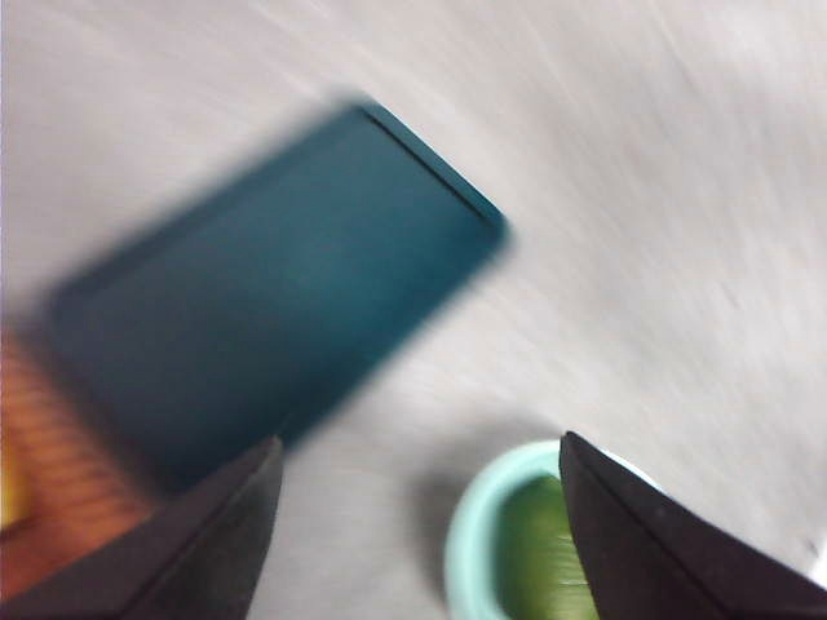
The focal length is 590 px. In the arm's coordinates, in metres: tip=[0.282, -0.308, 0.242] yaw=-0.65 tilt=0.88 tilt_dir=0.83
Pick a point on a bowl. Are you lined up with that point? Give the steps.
Bowl: at (465, 543)
Where the gripper would land if lowered vertically: (382, 568)
Gap right in the picture ≈ 0.045 m
Gap up in the picture ≈ 0.012 m
Picture right, in the arm's axes = (cos(yaw), sin(yaw)) = (cos(-0.65), sin(-0.65)) = (0.796, -0.605)
Picture up, in the arm's axes = (-sin(yaw), cos(yaw)) = (0.605, 0.796)
Move = gap right * picture right + gap up * picture up = 0.045 * (0.796, -0.605) + 0.012 * (0.605, 0.796) = (0.043, -0.018) m
Goal = tip + move = (0.282, -0.308) + (0.043, -0.018) = (0.325, -0.326) m
Distance to move = sqrt(0.043^2 + (-0.018)^2) = 0.047 m
Lined up (within 0.02 m)? 0.047 >= 0.02, so no
